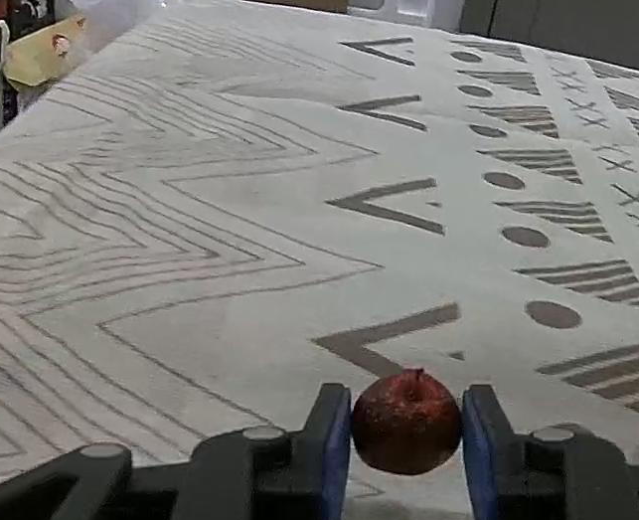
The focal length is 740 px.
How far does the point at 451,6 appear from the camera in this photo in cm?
159.7

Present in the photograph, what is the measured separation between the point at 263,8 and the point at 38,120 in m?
0.198

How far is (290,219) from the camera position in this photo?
0.268m

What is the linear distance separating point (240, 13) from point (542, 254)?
0.270 meters

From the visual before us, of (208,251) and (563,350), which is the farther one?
(208,251)

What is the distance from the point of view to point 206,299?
224 mm

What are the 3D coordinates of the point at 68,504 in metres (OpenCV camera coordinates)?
(-0.031, 0.029, 0.082)

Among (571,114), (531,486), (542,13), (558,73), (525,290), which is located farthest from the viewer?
(542,13)

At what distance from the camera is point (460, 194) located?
0.958ft

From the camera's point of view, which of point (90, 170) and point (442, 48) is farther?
point (442, 48)

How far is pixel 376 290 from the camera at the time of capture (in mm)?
235

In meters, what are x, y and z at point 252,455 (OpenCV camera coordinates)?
(-0.010, 0.027, 0.101)

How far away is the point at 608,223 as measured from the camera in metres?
0.291

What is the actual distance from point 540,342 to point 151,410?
0.117 metres

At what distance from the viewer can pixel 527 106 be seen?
375 millimetres

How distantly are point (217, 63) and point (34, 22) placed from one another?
4.892ft

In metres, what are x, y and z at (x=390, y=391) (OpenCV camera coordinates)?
(0.014, 0.026, 0.147)

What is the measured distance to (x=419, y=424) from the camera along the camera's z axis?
142 mm

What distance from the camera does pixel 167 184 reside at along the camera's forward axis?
0.279 meters

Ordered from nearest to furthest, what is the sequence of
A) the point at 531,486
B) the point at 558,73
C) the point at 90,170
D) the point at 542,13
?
the point at 531,486
the point at 90,170
the point at 558,73
the point at 542,13

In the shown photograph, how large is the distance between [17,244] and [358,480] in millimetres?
139

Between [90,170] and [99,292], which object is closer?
[99,292]
